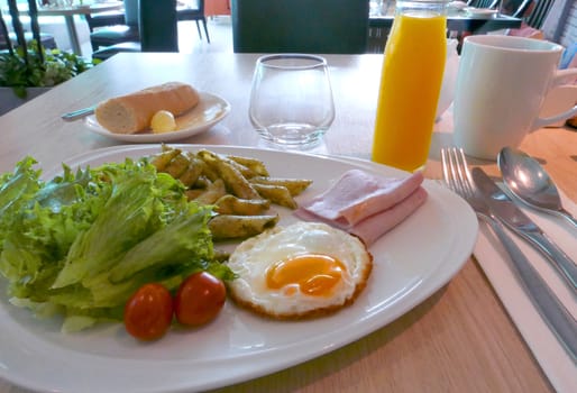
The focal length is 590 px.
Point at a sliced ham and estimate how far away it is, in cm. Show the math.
Location: (366, 203)
Endpoints: (295, 213), (426, 194)
Size in the image = sqrt((426 - 295)^2 + (213 - 194)^2) = 132 px
Real size ≈ 9.4 cm
Depth = focal length * real size / size in the image = 590 * 9.4 / 132 = 42.0 cm
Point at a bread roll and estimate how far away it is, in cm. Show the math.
Location: (145, 107)
Endpoints: (98, 120), (197, 92)
Size in the image = sqrt((197 - 98)^2 + (120 - 92)^2) = 103 px
Real size ≈ 10.1 cm
Depth = focal length * real size / size in the image = 590 * 10.1 / 103 = 57.9 cm
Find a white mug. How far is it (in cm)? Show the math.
Location: (504, 91)
Endpoints: (464, 149), (540, 40)
Size in the image = sqrt((540 - 464)^2 + (149 - 40)^2) = 133 px
Real size ≈ 11.6 cm
Depth = focal length * real size / size in the image = 590 * 11.6 / 133 = 51.5 cm
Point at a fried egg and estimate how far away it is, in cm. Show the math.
Location: (299, 271)
Endpoints: (229, 283), (372, 262)
Size in the image = sqrt((372 - 229)^2 + (283 - 262)^2) = 145 px
Real size ≈ 8.8 cm
Depth = focal length * real size / size in the image = 590 * 8.8 / 145 = 35.8 cm
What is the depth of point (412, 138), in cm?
49.9
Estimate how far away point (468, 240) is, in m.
0.382
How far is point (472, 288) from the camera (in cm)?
37.6
